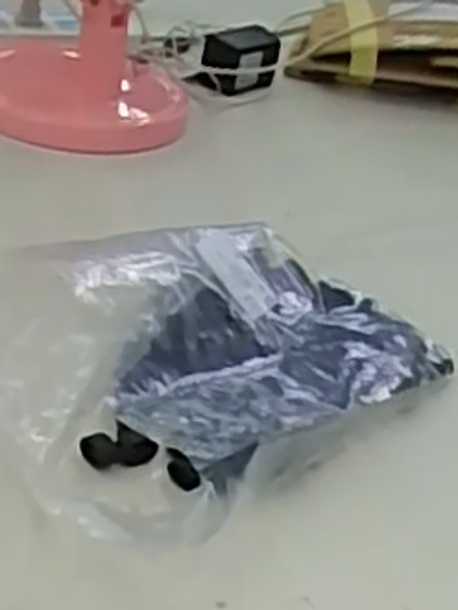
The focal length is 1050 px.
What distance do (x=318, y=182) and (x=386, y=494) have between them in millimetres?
396

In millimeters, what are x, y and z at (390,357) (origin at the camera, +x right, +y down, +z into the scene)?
(89, 29, 594)

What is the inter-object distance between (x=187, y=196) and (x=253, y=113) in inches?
8.18

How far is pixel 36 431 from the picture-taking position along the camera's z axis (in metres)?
0.492

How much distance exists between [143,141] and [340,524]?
465 millimetres

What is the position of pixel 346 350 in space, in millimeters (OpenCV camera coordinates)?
(63, 24, 576)

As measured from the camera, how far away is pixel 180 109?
2.940ft

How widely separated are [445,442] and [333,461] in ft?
0.320

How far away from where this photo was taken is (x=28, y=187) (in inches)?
30.58

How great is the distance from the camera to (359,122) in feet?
3.380

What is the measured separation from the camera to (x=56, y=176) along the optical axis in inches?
31.97

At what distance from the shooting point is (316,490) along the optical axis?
515 millimetres

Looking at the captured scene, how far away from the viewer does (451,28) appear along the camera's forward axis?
1.017m

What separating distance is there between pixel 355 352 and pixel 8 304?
0.626 feet

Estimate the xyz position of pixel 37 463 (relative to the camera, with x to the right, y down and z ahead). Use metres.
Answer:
(-0.088, 0.073, 0.482)

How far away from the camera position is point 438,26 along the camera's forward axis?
1023 mm

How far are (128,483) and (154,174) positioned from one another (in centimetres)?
37.8

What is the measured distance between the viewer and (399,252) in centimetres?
77.9
